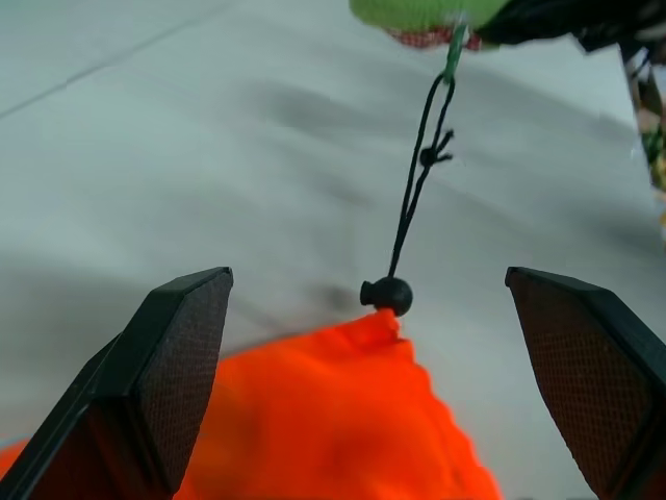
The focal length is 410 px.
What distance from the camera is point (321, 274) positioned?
7.82 inches

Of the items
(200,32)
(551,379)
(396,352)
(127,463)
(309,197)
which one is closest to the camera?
(127,463)

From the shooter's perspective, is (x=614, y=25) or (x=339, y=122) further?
(x=339, y=122)

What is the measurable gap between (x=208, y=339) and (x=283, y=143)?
0.19m

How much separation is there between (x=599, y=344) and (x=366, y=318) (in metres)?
0.11

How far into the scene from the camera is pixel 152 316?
0.230ft

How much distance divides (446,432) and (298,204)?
13.3 centimetres

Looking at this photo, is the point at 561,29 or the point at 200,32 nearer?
the point at 561,29

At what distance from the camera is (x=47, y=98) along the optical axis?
0.774 ft

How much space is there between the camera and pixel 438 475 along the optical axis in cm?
13.7

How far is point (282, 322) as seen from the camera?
0.18m

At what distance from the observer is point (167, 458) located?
0.07 metres

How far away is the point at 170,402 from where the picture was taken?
6.7cm

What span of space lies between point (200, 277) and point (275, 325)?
0.286ft

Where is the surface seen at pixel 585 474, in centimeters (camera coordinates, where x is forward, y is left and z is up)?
(7.2, -4.5, -3.9)

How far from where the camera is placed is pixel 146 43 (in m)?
0.29

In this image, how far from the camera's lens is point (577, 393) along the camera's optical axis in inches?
2.92

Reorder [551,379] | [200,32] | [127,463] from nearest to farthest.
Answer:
[127,463] → [551,379] → [200,32]

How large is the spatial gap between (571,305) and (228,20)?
36.2cm

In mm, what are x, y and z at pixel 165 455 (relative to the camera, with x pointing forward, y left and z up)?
(65, 27, -33)

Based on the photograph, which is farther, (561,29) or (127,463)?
(561,29)

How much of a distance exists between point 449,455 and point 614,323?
0.10 metres

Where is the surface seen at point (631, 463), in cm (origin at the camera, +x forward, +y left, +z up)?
(6.1, -4.5, -3.2)
